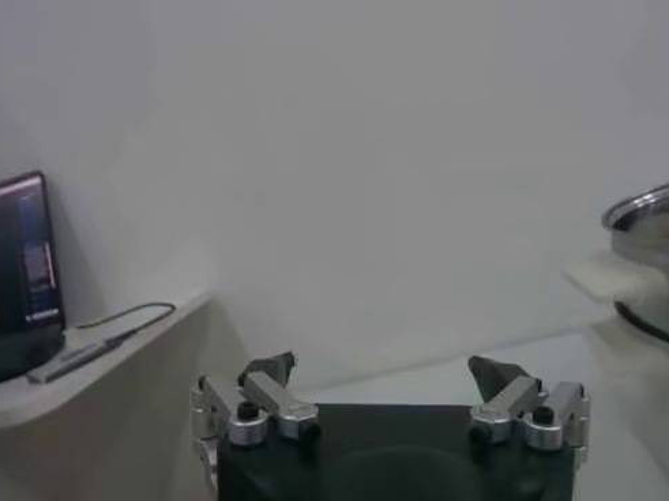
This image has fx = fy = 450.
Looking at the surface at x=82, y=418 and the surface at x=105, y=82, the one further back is the surface at x=82, y=418.
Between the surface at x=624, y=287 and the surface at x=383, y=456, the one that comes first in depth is the surface at x=383, y=456.
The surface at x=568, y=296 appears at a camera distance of sixty-two centimetres.
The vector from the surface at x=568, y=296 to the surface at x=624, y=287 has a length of thirty-seven centimetres.
